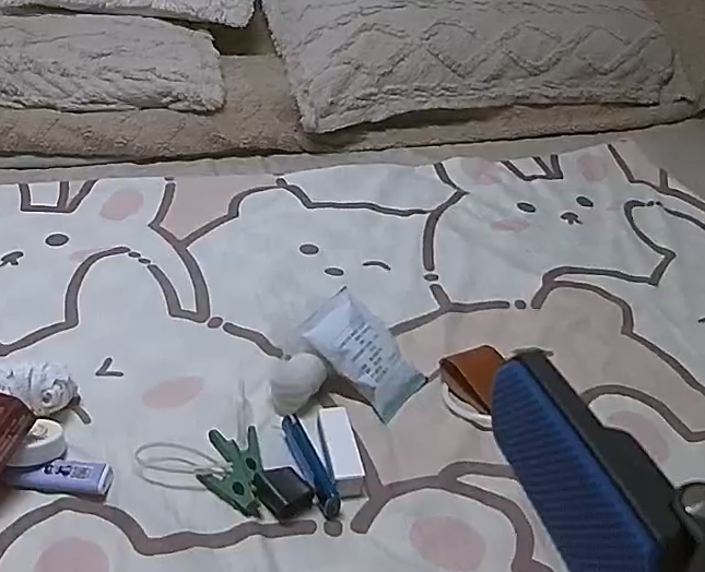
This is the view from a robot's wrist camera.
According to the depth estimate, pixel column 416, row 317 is 59 cm from the camera.
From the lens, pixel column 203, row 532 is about 37 cm away.
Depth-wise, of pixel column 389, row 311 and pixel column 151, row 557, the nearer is pixel column 151, row 557.
